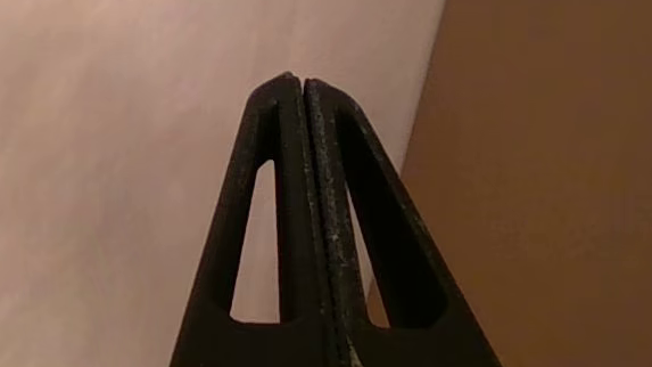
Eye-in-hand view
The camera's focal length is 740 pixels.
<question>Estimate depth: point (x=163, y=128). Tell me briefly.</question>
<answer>Roughly 0.186 meters from the viewpoint.</answer>
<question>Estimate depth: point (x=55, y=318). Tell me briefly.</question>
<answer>Roughly 0.202 meters from the viewpoint.</answer>
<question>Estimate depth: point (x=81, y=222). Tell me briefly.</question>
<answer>Roughly 0.191 meters from the viewpoint.</answer>
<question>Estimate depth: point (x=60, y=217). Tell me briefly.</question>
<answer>Roughly 0.188 meters from the viewpoint.</answer>
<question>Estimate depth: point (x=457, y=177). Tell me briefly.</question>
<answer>Roughly 0.195 meters from the viewpoint.</answer>
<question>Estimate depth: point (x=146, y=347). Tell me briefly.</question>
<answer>Roughly 0.216 meters from the viewpoint.</answer>
